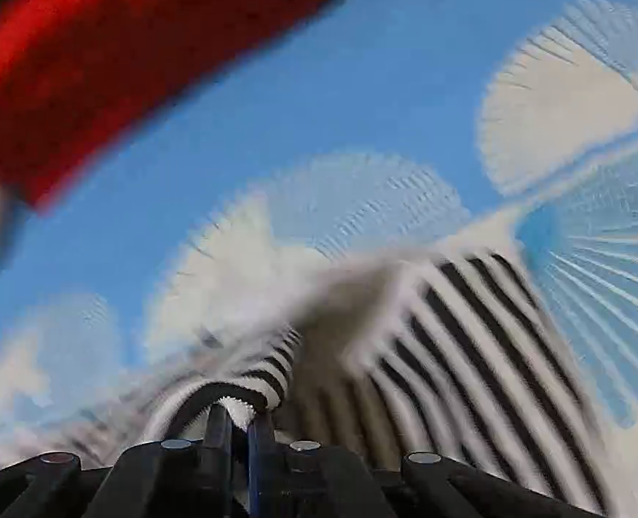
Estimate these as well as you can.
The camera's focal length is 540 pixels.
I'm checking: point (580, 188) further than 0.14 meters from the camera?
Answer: Yes.
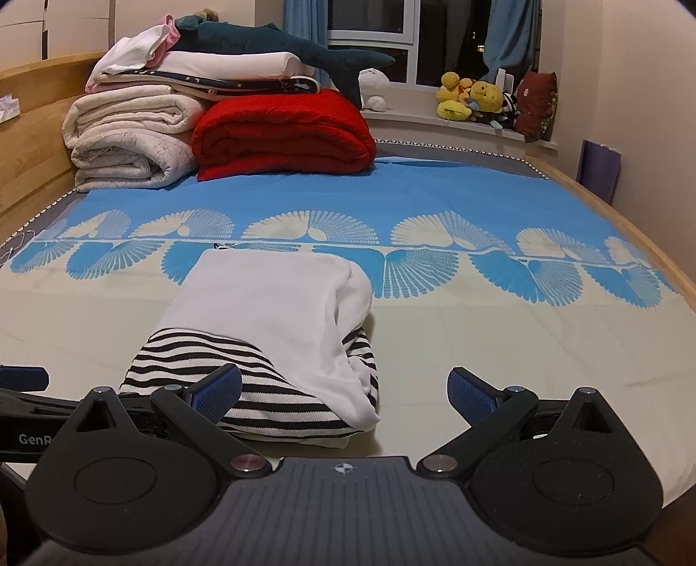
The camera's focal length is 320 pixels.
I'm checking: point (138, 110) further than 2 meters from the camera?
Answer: No.
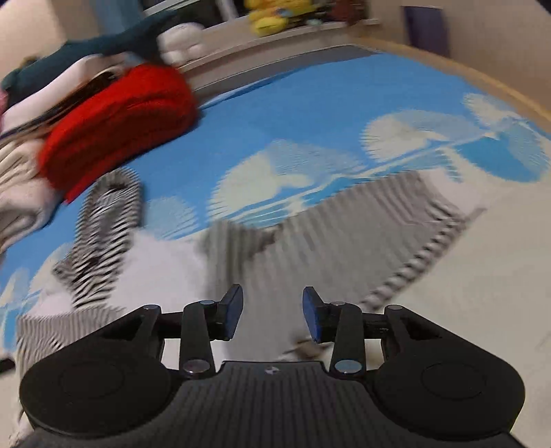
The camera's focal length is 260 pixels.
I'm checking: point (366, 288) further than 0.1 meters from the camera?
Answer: Yes.
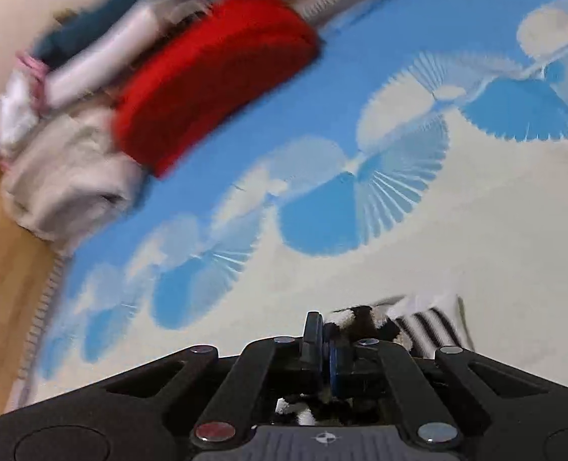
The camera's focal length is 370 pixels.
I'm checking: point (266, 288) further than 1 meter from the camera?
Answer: No.
